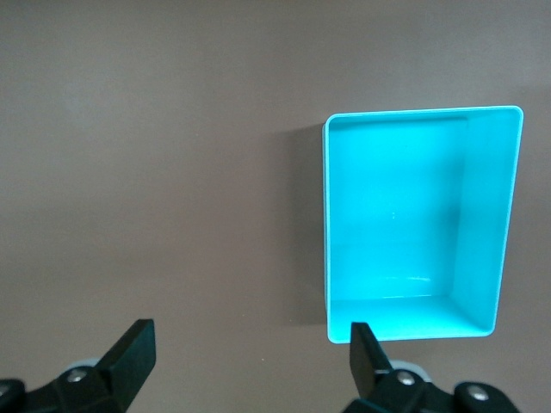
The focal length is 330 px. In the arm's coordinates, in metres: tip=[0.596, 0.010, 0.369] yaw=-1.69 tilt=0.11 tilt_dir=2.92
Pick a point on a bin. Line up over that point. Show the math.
Bin: pixel (327, 216)
Spot straight below the gripper: (270, 193)
Error right in the picture ≈ 0.075 m
Error up in the picture ≈ -0.014 m
Picture right, in the arm's axes = (cos(yaw), sin(yaw)) = (cos(-1.69), sin(-1.69)) = (-0.119, -0.993)
Picture up, in the arm's axes = (-sin(yaw), cos(yaw)) = (0.993, -0.119)
Move = error right × picture right + error up × picture up = 0.075 × (-0.119, -0.993) + (-0.014) × (0.993, -0.119) = (-0.023, -0.073) m
Goal = tip + move = (0.596, 0.010) + (-0.023, -0.073) = (0.573, -0.063) m
Distance to move = √((-0.023)² + (-0.073)²) = 0.077 m
Lined up already (within 0.02 m)? 0.077 ≥ 0.02, so no
